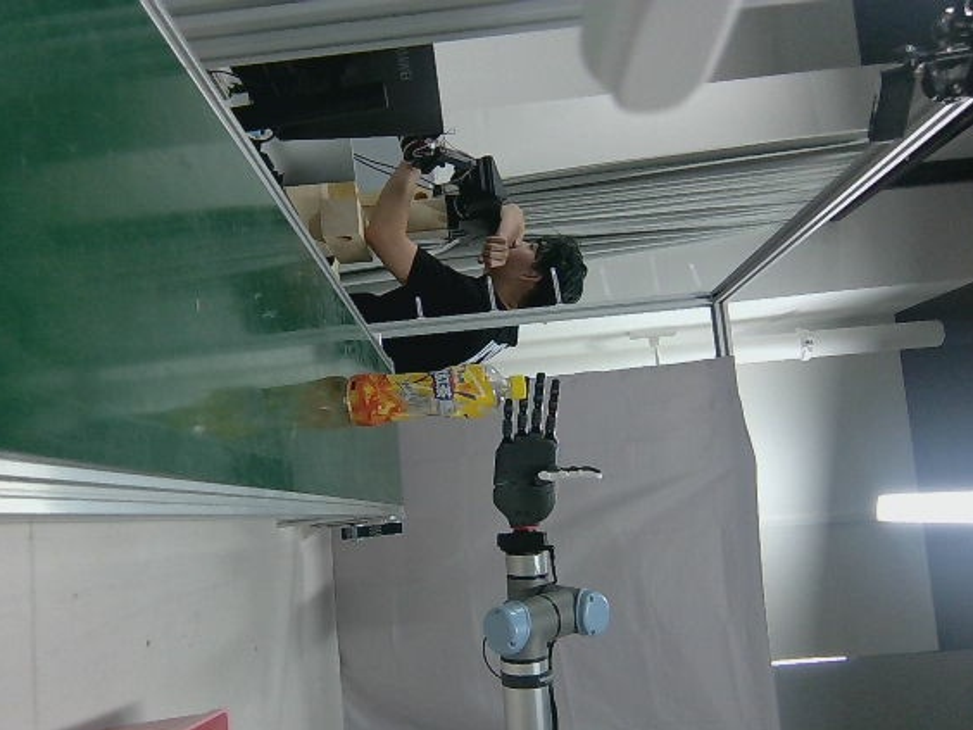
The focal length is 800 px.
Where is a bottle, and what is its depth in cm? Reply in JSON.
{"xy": [408, 397], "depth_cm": 106.4}
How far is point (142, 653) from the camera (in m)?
0.806
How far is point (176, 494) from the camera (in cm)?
41.3
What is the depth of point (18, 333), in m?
0.275
